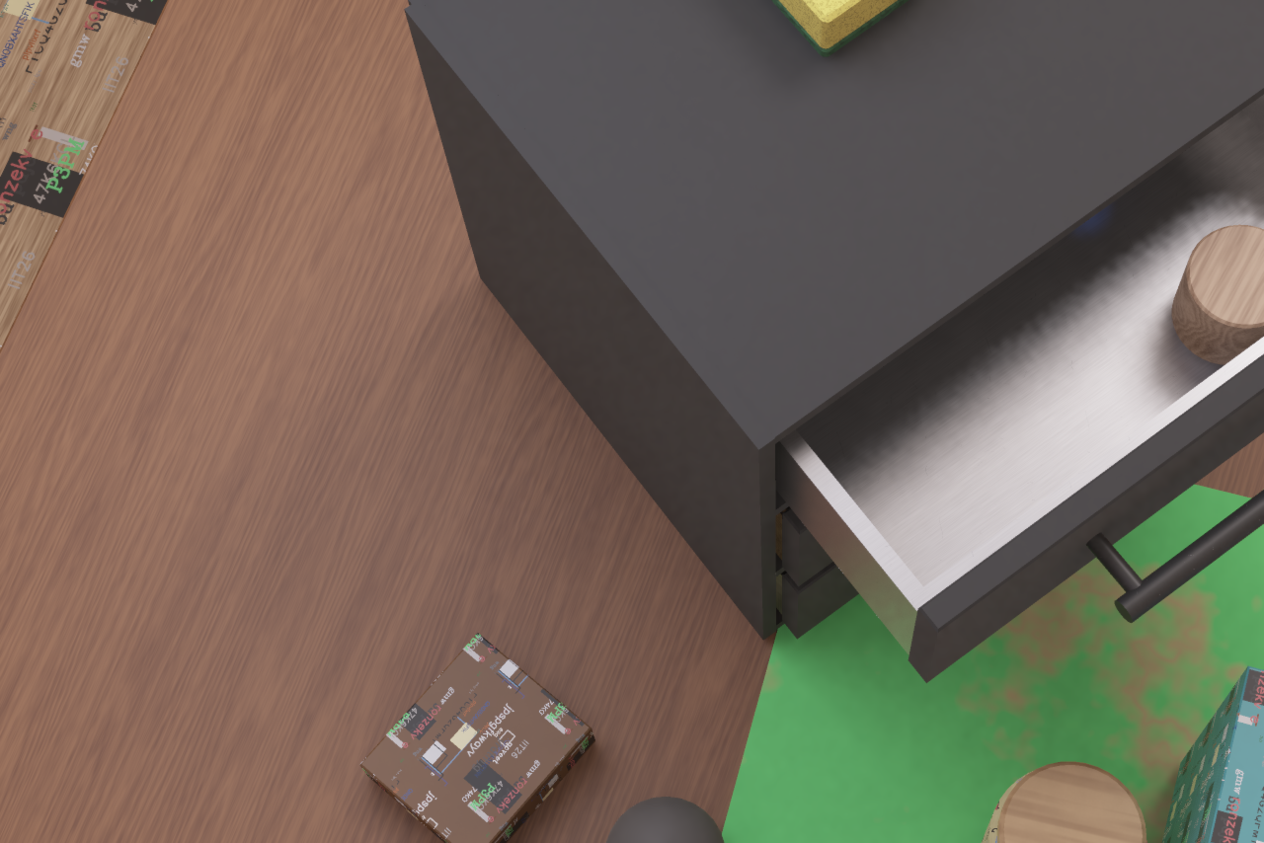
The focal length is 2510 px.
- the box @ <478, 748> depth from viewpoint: 47 in.
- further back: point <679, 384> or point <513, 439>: Point <513, 439>.
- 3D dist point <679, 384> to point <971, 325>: 5 in.
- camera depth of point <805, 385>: 38 in.
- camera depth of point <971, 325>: 42 in.
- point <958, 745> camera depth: 47 in.
